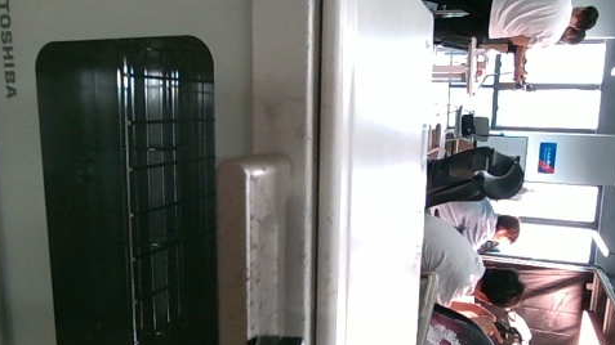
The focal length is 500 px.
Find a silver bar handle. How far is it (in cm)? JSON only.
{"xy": [254, 250], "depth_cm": 15.5}
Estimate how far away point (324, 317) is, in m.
0.175
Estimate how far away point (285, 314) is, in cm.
17.3
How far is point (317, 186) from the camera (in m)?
0.167
